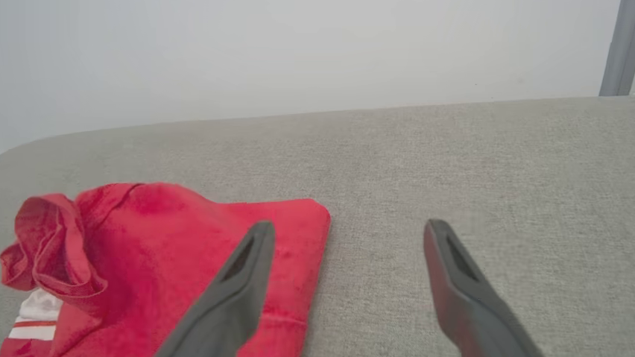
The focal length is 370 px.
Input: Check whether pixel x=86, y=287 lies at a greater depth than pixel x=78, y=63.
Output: nope
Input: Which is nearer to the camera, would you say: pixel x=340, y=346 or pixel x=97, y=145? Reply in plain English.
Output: Looks like pixel x=340, y=346.
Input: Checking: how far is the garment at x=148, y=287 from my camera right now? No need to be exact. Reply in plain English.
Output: Somewhere near 23 cm.
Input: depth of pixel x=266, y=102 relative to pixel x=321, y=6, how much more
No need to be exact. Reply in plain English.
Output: by 12 cm
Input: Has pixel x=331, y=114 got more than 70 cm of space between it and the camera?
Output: nope
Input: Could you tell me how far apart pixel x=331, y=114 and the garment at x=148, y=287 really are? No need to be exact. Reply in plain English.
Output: I'd say 29 cm.
